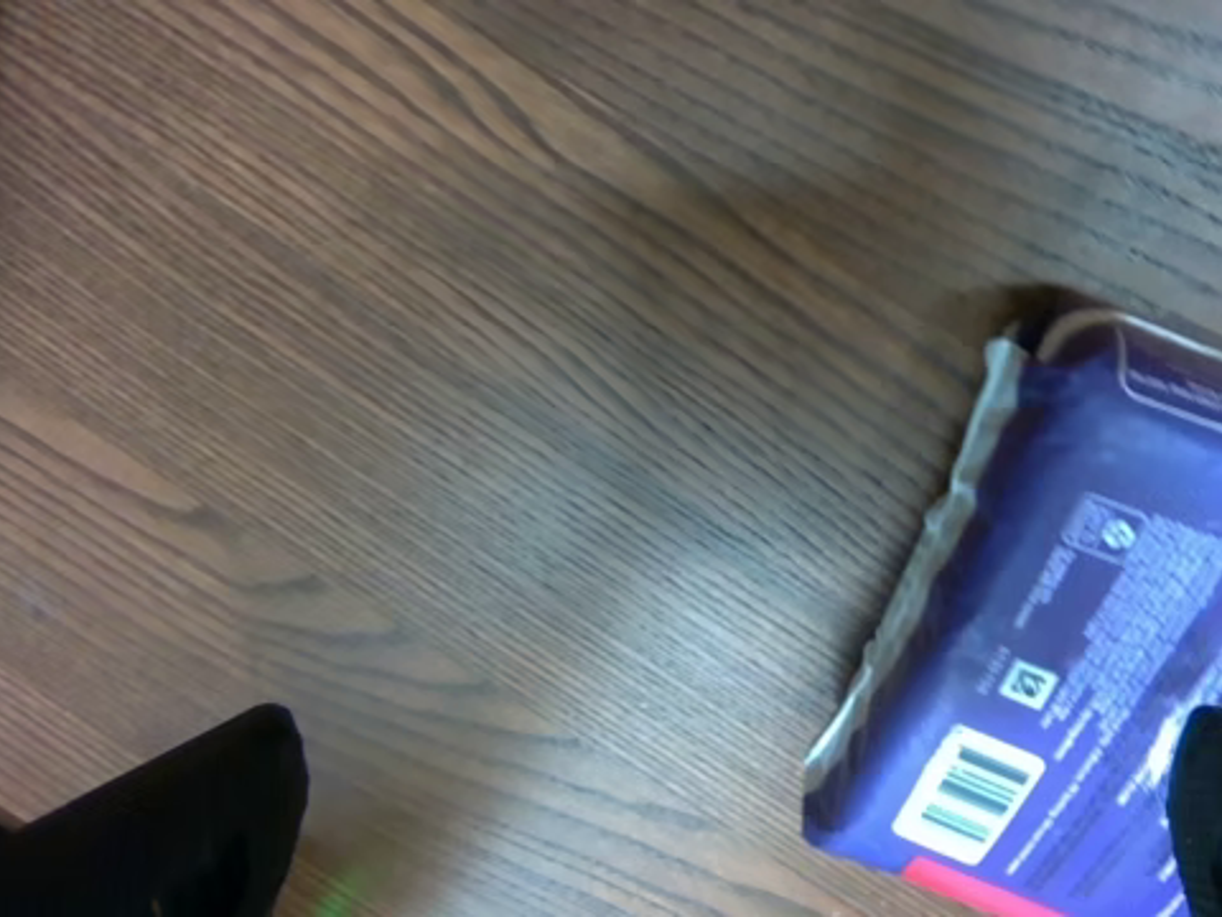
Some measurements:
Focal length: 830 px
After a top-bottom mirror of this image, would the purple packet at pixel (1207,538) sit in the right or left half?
right
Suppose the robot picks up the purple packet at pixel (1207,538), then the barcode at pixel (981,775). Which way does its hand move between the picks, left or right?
left
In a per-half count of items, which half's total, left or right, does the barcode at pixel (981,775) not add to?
left
